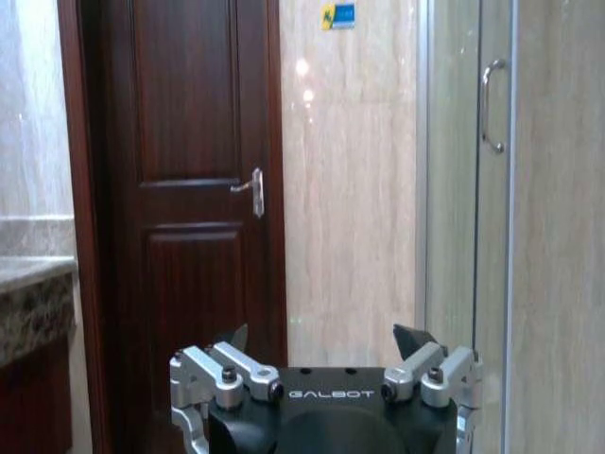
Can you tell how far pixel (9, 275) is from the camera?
Approximately 0.975 meters.
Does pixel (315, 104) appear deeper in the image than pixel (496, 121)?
Yes.
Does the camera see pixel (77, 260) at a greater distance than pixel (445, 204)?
Yes.
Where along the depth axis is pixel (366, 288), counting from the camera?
Approximately 1.210 meters.
